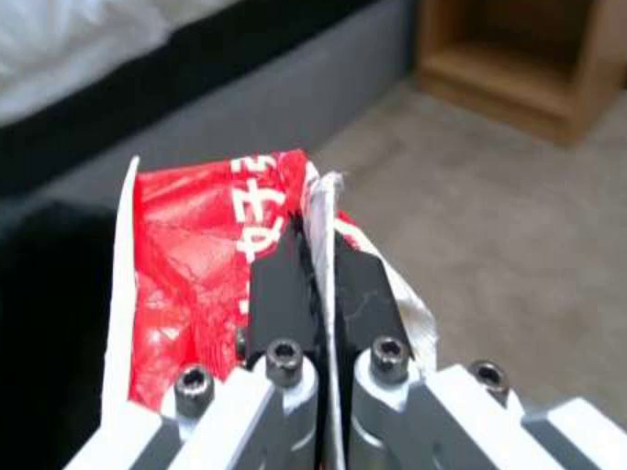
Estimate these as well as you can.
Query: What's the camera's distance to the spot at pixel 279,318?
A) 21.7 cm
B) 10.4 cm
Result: B) 10.4 cm
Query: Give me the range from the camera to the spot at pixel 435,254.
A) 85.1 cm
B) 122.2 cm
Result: A) 85.1 cm
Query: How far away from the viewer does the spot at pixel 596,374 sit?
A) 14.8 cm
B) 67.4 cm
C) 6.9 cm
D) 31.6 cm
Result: B) 67.4 cm
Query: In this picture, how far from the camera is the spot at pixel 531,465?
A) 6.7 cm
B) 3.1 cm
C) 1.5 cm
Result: A) 6.7 cm
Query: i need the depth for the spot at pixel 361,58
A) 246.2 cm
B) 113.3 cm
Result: B) 113.3 cm
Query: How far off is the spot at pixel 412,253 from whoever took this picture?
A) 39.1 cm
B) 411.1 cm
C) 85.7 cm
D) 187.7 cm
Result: C) 85.7 cm
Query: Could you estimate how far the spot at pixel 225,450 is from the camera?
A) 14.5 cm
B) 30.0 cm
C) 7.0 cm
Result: C) 7.0 cm
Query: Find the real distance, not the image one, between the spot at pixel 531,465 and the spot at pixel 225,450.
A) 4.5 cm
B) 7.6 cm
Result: A) 4.5 cm
